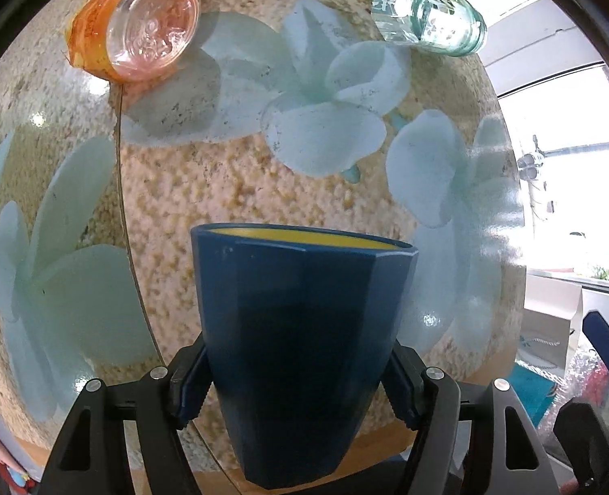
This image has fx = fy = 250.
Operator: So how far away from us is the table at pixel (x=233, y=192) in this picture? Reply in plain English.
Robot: Maybe 0.117 metres.
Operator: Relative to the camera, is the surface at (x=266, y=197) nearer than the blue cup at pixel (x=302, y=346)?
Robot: No.
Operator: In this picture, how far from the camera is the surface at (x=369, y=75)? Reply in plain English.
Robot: 0.131 metres, roughly.
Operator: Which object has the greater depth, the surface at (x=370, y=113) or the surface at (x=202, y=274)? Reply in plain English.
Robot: The surface at (x=370, y=113) is the farther one.
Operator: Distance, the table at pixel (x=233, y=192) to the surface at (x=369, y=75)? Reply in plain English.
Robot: 0.117 metres or so.
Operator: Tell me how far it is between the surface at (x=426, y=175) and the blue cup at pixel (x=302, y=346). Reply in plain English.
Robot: Best guess: 0.138 metres.
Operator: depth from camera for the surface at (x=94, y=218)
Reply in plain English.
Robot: 0.098 metres.
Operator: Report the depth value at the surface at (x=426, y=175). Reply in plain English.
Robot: It's 0.144 metres away.
